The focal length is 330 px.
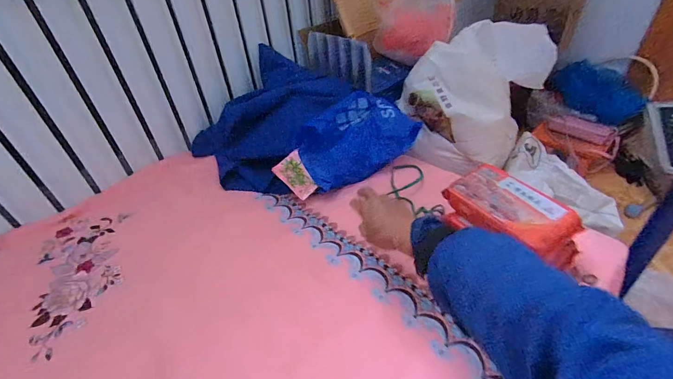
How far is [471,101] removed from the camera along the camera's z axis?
86.0cm

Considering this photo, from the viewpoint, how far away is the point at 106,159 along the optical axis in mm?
842

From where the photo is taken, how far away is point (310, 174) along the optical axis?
30.26 inches

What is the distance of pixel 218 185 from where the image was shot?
84.2cm

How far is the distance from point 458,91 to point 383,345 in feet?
2.21

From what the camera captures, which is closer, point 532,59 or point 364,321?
point 364,321

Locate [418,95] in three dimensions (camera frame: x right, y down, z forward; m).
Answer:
(0.223, -0.254, 0.894)

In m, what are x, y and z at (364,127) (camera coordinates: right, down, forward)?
(0.069, -0.147, 0.792)

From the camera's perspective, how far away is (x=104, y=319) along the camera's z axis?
57.3 cm

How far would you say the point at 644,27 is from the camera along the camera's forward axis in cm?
129.7

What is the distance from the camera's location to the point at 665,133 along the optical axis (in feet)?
1.93

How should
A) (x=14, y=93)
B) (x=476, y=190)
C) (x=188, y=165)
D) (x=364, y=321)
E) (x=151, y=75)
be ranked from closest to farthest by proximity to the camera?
(x=364, y=321)
(x=476, y=190)
(x=14, y=93)
(x=151, y=75)
(x=188, y=165)

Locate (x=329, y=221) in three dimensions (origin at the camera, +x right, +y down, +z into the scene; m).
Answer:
(-0.014, 0.067, 0.697)

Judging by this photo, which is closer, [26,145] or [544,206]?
[544,206]

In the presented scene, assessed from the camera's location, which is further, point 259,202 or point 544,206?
point 259,202

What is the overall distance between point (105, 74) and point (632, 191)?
189.9 centimetres

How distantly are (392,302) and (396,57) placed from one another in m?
0.82

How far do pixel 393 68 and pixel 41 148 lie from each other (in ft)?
3.05

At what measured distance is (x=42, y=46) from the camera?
0.69m

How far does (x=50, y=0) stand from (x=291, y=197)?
60.1cm

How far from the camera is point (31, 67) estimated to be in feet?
2.22

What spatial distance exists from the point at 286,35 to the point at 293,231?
2.121ft

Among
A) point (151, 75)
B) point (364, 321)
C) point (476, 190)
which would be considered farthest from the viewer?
point (151, 75)
